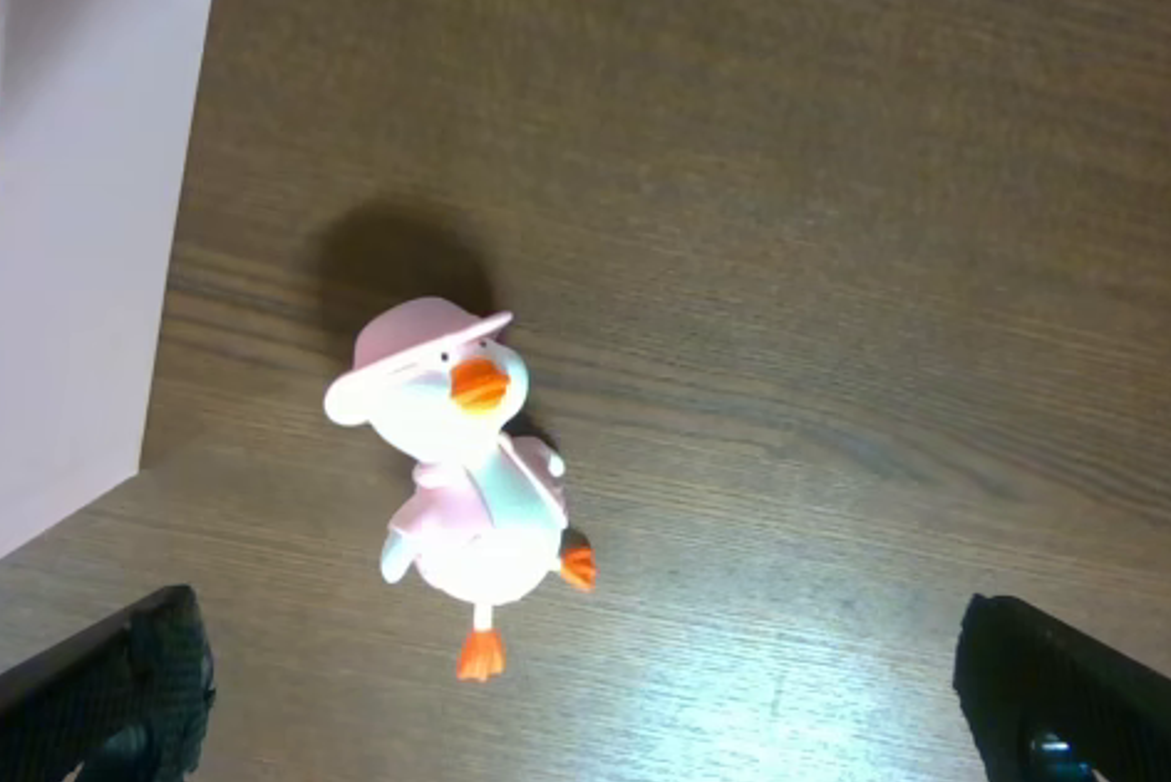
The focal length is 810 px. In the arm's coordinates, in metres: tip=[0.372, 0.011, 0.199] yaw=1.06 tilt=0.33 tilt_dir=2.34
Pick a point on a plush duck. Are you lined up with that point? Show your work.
Plush duck: pixel (432, 386)
Spot straight below the gripper: (540, 370)
Offset right in the image: about -0.035 m
Offset up in the image: about 0.003 m
Image right, in the arm's axes = (cos(yaw), sin(yaw)) = (cos(1.06), sin(1.06)) = (0.489, 0.872)
Image up, in the arm's axes = (-sin(yaw), cos(yaw)) = (-0.872, 0.489)
Move = offset right * image right + offset up * image up = -0.035 * (0.489, 0.872) + 0.003 * (-0.872, 0.489) = (-0.020, -0.029) m
Target = tip + move = (0.372, 0.011) + (-0.020, -0.029) = (0.352, -0.018) m
Length of the move = sqrt((-0.020)^2 + (-0.029)^2) = 0.035 m
Lined up (within 0.02 m)? 0.035 >= 0.02, so no
